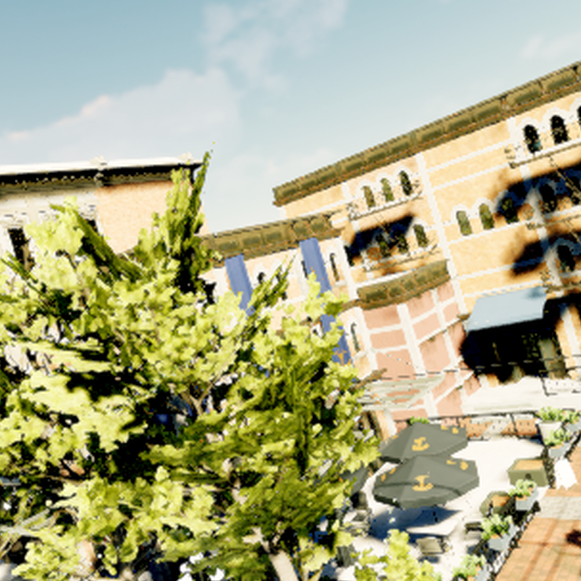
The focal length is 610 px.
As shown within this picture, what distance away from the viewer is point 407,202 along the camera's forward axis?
28.8m

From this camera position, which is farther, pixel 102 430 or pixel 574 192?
pixel 574 192

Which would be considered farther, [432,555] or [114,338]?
[432,555]

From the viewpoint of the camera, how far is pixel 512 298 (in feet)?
88.4

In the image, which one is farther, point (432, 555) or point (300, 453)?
point (432, 555)

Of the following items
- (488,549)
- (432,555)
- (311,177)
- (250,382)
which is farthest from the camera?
(311,177)

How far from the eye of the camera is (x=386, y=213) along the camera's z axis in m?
30.0

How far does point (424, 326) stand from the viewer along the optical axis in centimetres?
2614

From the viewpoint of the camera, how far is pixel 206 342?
8191mm

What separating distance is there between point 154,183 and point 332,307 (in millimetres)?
18358

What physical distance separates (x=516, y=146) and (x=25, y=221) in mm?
19447

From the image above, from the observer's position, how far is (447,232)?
28536mm

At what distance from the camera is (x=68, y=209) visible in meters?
7.94

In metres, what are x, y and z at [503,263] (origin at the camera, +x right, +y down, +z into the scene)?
(8.88, -1.12, 27.45)

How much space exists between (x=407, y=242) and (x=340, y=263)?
268 inches

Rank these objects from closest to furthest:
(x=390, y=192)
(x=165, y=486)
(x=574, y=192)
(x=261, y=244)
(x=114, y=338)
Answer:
(x=165, y=486) < (x=114, y=338) < (x=261, y=244) < (x=574, y=192) < (x=390, y=192)

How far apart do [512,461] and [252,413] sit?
16133 millimetres

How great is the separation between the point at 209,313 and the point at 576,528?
1277cm

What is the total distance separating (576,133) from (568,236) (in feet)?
13.0

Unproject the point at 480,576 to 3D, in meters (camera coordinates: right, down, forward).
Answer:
(3.88, 5.99, 13.31)

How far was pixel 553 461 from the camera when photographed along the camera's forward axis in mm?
19123

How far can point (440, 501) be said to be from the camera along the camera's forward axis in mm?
15006

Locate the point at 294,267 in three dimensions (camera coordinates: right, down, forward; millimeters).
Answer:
(22, -790, 21543)
